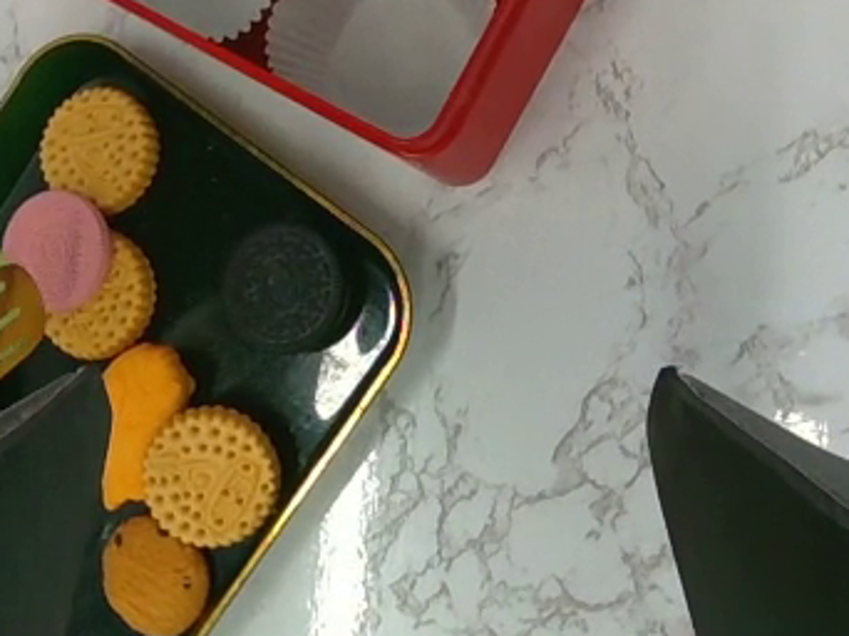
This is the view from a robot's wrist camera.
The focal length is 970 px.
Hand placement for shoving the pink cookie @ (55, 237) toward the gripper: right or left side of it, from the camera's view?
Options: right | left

left

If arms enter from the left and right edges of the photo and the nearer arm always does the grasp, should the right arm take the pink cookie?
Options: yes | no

no

